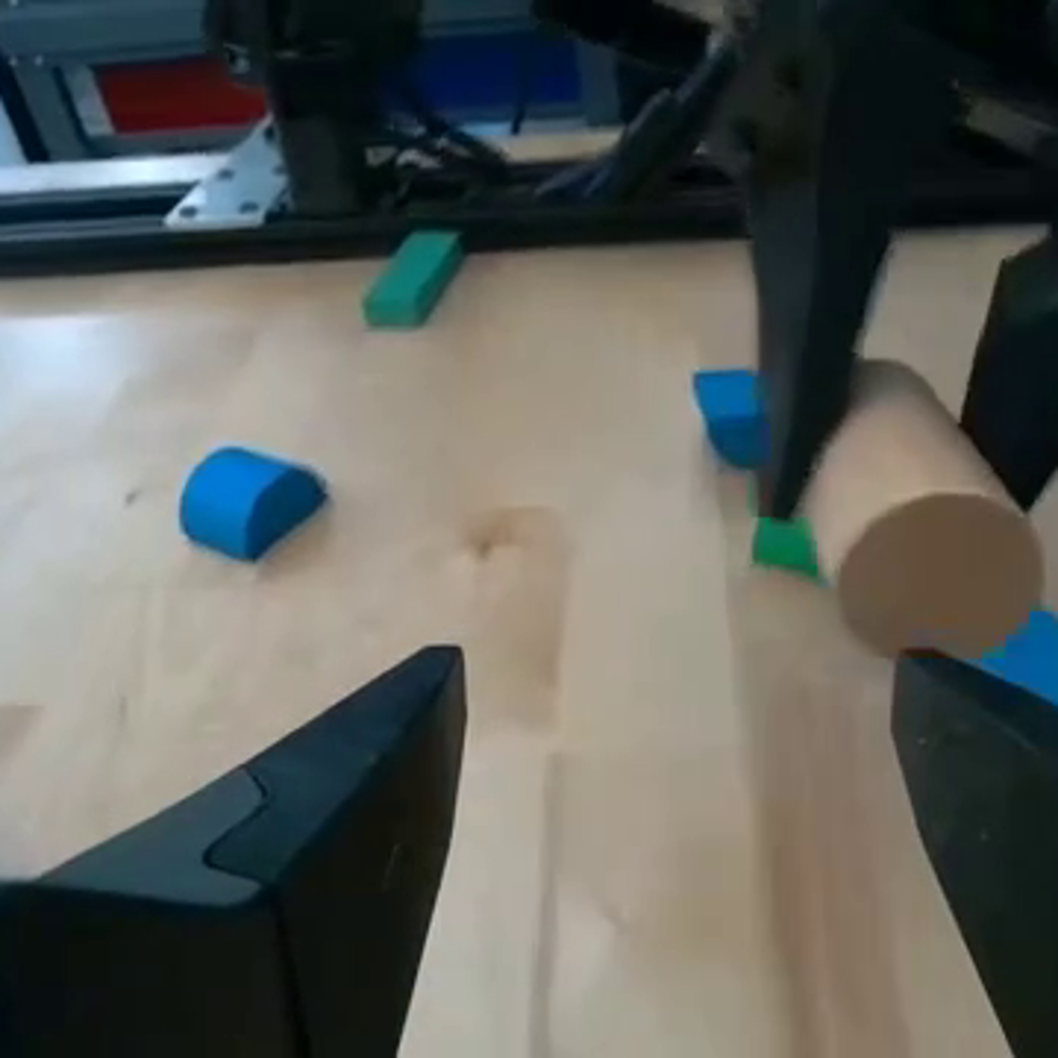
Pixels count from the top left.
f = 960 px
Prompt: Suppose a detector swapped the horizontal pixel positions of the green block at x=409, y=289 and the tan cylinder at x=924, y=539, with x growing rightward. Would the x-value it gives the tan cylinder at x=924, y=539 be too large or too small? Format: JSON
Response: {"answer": "too small"}

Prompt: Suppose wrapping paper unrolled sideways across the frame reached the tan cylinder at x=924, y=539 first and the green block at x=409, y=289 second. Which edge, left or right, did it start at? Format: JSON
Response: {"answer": "right"}

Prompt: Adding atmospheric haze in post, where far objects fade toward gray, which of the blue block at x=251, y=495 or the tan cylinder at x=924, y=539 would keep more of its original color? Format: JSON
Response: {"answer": "the tan cylinder"}

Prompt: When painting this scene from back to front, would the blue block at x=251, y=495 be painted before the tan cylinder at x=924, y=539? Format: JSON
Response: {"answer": "yes"}

